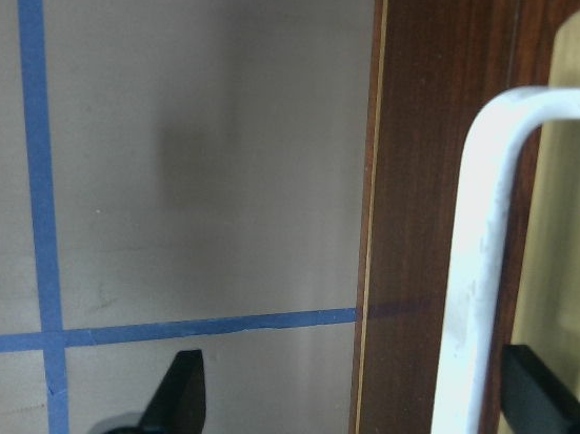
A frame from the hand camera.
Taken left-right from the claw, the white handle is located 3.4 cm to the right.
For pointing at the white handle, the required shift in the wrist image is up.
